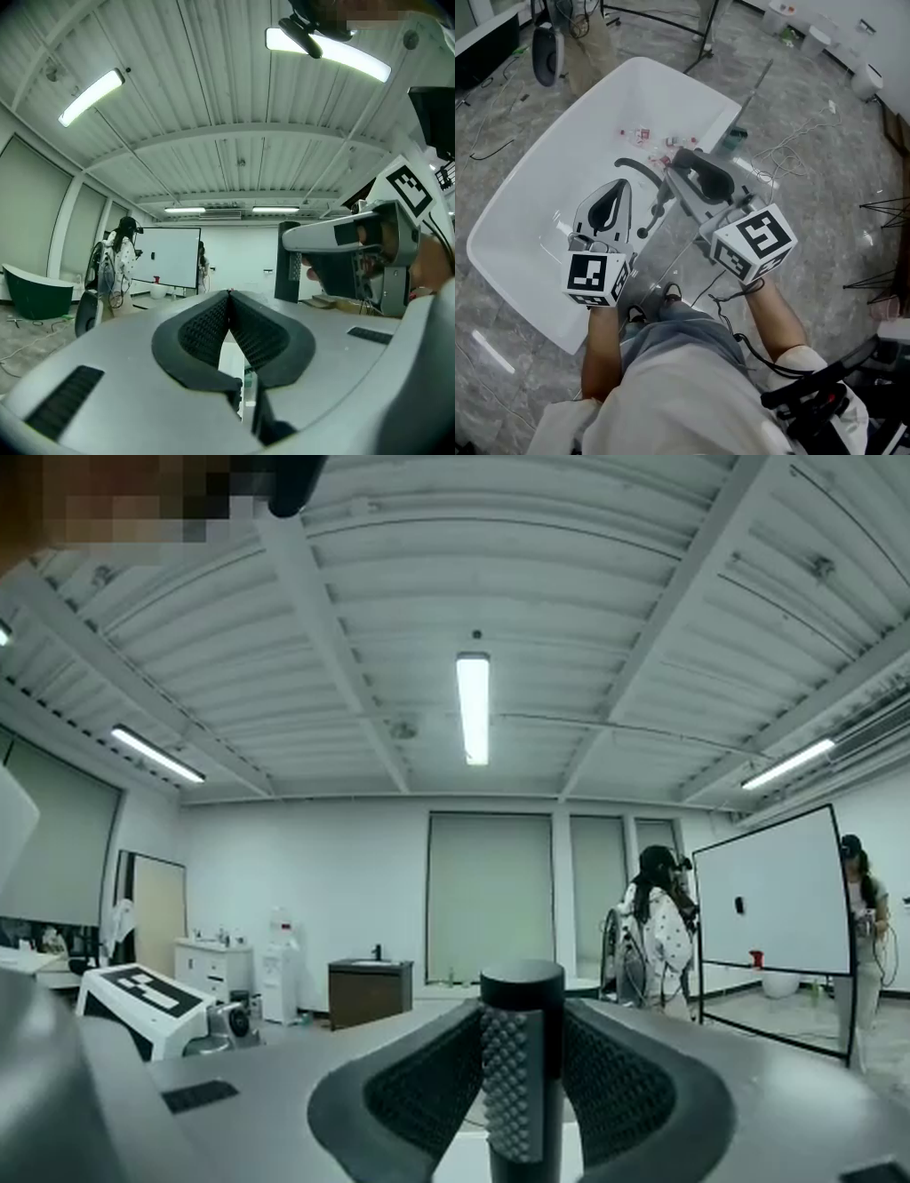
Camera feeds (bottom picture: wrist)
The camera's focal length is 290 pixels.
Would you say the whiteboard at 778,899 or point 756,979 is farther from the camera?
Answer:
Probably point 756,979.
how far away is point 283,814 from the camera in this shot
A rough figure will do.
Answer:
Maybe 5.9 m.
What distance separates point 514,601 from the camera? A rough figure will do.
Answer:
Its depth is about 2.6 m.
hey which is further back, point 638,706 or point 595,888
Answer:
Point 595,888 lies farther out.
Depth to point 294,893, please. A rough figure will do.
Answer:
Roughly 5.3 m from the viewpoint.
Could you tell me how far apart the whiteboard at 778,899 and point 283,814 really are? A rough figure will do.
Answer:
It's about 7.9 m.
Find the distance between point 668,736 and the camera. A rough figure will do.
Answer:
It's 3.8 m away.
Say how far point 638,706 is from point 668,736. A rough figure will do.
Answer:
Somewhere around 0.8 m.
